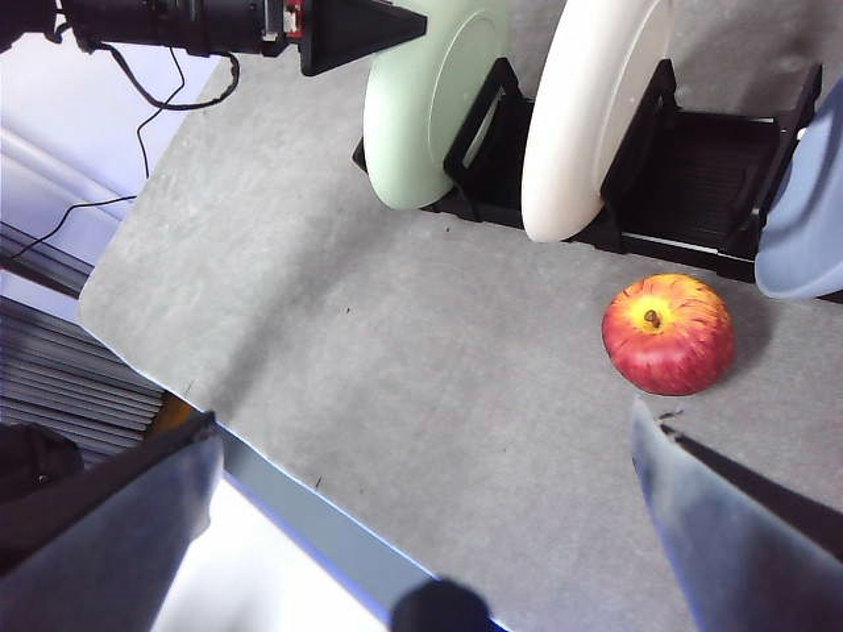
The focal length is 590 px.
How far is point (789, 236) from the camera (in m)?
0.364
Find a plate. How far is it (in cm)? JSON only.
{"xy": [426, 82], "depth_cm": 40.3}
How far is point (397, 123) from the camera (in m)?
0.405
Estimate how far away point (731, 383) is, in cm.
37.0
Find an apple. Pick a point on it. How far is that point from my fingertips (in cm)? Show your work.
Where the fingertips would meet: at (431, 428), depth ≈ 13.4 cm
Apple: at (668, 336), depth ≈ 33.7 cm
Ahead = object depth - fingertip depth = 33.7 - 13.4 = 20.3 cm
Right of the fingertips ≈ 13.4 cm
Down from the fingertips ≈ -1.3 cm
Distance = √(ahead² + right² + down²) = √(20.3² + 13.4² + (-1.3)²) = 24.4 cm
